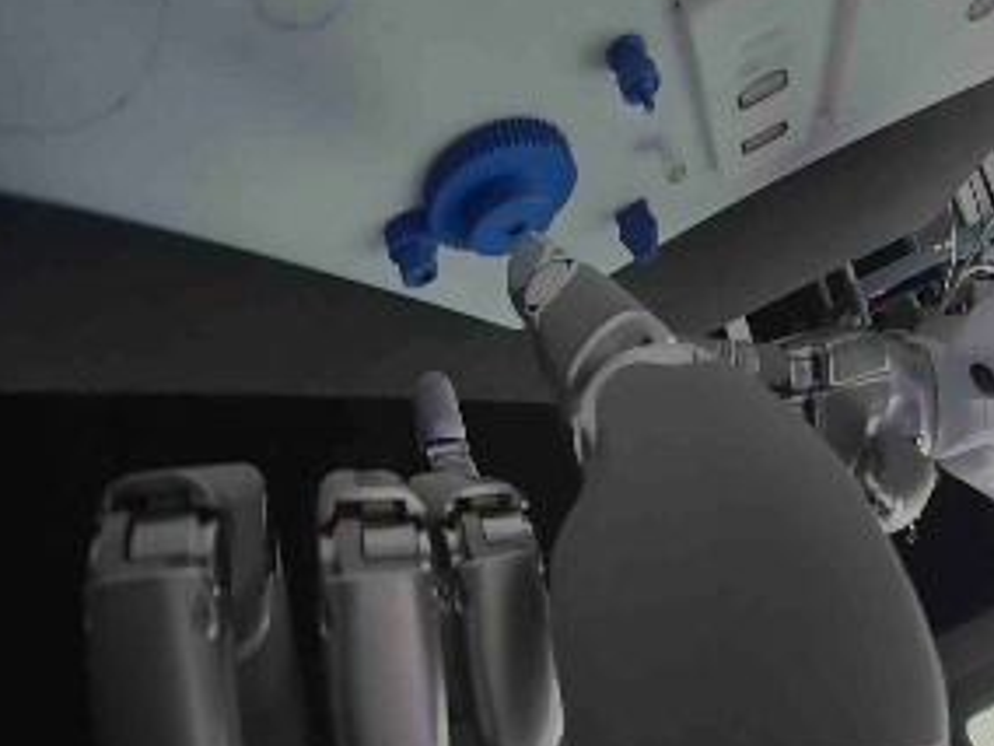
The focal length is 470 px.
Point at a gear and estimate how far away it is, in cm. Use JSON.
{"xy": [491, 183], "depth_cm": 16.0}
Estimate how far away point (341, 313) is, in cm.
22.6
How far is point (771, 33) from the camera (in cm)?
13.7
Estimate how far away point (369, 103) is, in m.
0.119
